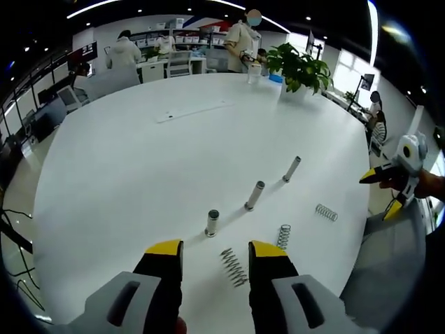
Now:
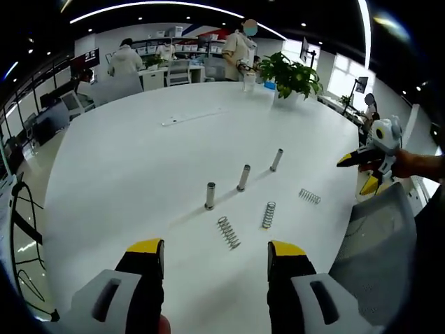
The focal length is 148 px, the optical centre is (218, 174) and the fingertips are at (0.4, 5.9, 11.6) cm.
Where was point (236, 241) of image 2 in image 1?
[242, 276]
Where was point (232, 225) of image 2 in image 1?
[238, 259]
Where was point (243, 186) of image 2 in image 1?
[252, 205]
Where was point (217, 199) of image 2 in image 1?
[221, 222]
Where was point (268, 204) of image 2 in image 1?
[282, 227]
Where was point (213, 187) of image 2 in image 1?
[215, 217]
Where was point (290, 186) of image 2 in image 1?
[306, 201]
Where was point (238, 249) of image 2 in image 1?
[244, 286]
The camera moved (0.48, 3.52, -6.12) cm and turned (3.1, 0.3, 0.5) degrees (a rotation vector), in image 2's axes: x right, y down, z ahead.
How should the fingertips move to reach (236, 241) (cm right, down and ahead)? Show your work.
Same point in image 1: (242, 276)
Lens distortion: too large to triangulate
Depth by eye ≈ 21.1 cm
Right of the camera ≈ 2.7 cm
Down from the camera ≈ 10.3 cm
Offset = (right, down, depth) - fingertips = (2.7, 10.3, 21.1) - (0.4, 5.9, 11.6) = (2.3, 4.4, 9.5) cm
Between the fingers? no
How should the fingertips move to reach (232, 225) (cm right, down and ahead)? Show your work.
Same point in image 1: (238, 259)
Lens distortion: too large to triangulate
Depth by eye ≈ 23.1 cm
Right of the camera ≈ 2.3 cm
Down from the camera ≈ 8.4 cm
Offset = (right, down, depth) - fingertips = (2.3, 8.4, 23.1) - (0.4, 5.9, 11.6) = (1.9, 2.5, 11.5) cm
Between the fingers? no
